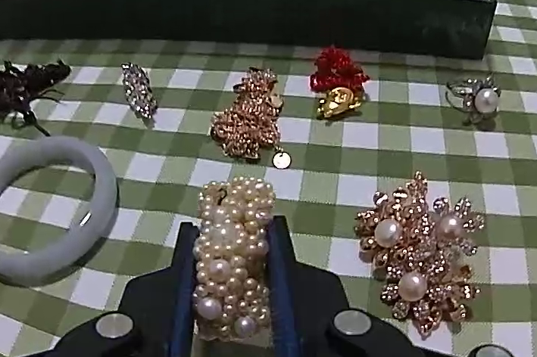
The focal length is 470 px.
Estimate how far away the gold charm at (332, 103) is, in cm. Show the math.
Actual size ≈ 2.1 cm
Edge pixels: (316, 110), (359, 93)
Apparent size = √((359 - 316)² + (110 - 93)²) = 46 px
Depth = focal length × actual size / apparent size = 470 × 2.1 / 46 = 21.5 cm
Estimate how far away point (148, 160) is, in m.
0.19
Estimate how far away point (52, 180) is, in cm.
19.3
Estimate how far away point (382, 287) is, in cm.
13.8
